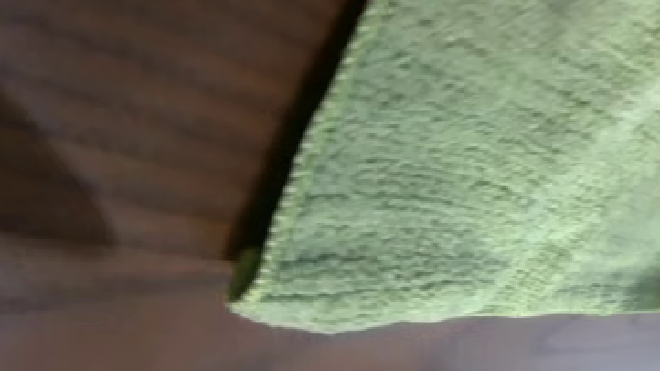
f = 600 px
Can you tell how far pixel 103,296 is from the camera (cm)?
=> Approx. 11.5 cm.
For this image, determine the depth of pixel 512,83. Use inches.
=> Approx. 5.1 in.
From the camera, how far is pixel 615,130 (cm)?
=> Approx. 16.6 cm.
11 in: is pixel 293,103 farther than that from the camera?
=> No.
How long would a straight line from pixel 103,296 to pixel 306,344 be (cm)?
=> Approx. 6.9 cm.
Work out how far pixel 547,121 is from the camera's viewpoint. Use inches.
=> Approx. 5.7 in.
